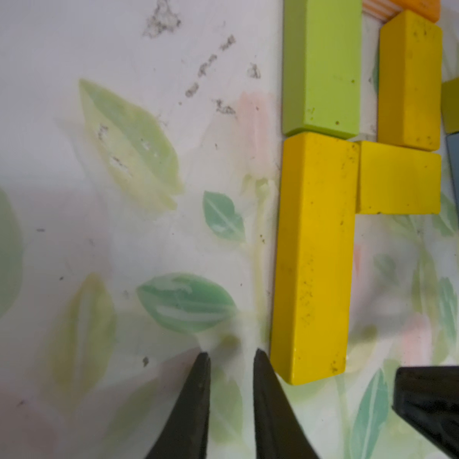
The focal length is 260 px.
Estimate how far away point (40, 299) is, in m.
0.07
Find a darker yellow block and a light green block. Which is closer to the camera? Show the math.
Darker yellow block: pixel (410, 79), depth ≈ 12.3 cm
Light green block: pixel (322, 67), depth ≈ 9.9 cm
Compare the depths: 9.9 < 12.3
Closer: light green block
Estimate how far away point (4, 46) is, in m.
0.07
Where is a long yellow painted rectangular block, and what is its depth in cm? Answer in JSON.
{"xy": [312, 258], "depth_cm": 9.9}
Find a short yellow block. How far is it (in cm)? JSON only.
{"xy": [400, 179], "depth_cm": 12.0}
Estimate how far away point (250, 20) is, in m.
0.10
